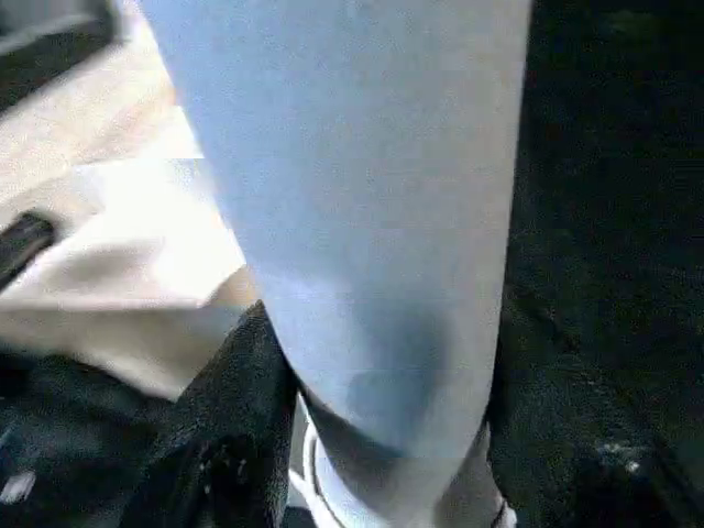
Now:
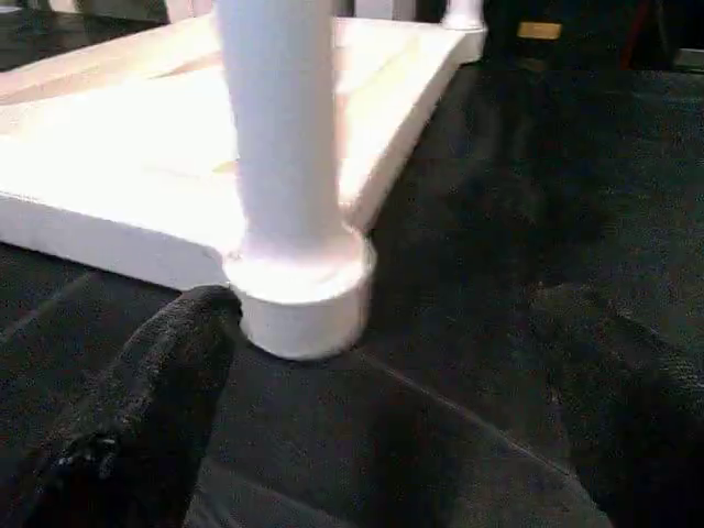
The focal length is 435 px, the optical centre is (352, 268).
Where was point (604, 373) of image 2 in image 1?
on the gripper
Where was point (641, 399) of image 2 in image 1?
on the gripper
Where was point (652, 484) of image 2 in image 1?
on the gripper
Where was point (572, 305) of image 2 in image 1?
on the gripper
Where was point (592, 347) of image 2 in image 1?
on the gripper
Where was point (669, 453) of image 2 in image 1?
on the gripper
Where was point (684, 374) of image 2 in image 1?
on the gripper
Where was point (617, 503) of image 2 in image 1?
on the gripper
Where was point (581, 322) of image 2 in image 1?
on the gripper
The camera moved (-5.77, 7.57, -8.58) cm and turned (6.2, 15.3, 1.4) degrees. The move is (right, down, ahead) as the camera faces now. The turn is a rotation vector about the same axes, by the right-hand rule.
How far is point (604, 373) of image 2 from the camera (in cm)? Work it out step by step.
Same point in image 1: it moves with the camera, so can't triangulate
Depth ≈ 6.9 cm
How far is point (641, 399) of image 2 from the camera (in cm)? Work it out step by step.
Same point in image 1: it moves with the camera, so can't triangulate
Depth ≈ 6.2 cm
